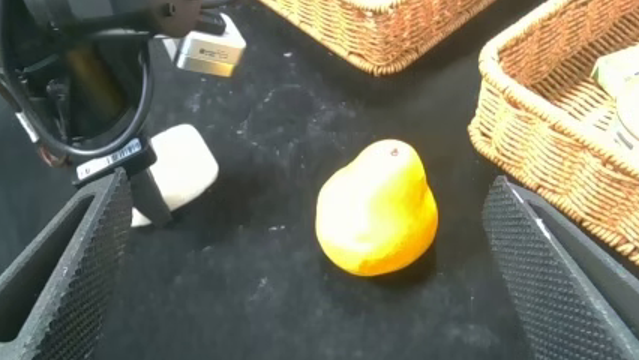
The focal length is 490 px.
How far away from the viewer does the pear at column 377, row 210 sit (millimeters)? Format: JSON
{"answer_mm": 270}
How far away from the viewer does the point at column 56, row 135 sit (millimeters)? Format: JSON
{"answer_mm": 266}
How far away from the viewer does the point at column 38, row 68 sit (millimeters)? Format: JSON
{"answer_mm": 243}
How far away from the viewer does the point at column 207, row 246 sit (millimeters)? Format: JSON
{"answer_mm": 339}
How far away from the viewer does the point at column 252, row 294 sit (millimeters)? Format: JSON
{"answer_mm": 312}
How far away from the viewer does the point at column 587, row 273 sit (millimeters)? Format: JSON
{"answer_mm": 93}
